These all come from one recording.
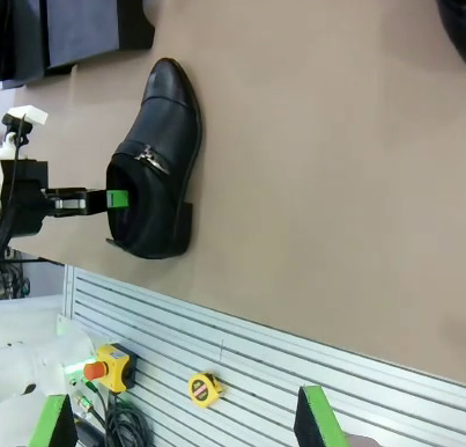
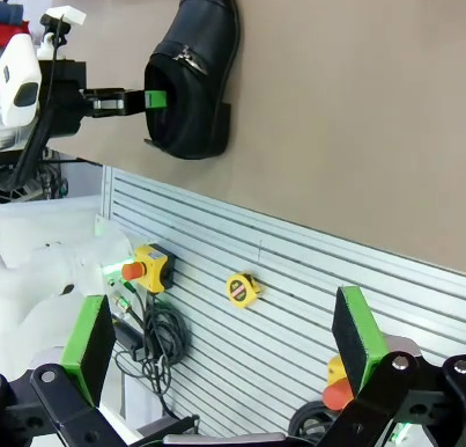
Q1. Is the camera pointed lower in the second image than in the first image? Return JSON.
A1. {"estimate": "yes"}

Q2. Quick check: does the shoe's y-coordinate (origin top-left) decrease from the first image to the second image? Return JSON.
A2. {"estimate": "yes"}

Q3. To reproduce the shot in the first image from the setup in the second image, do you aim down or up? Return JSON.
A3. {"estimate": "up"}

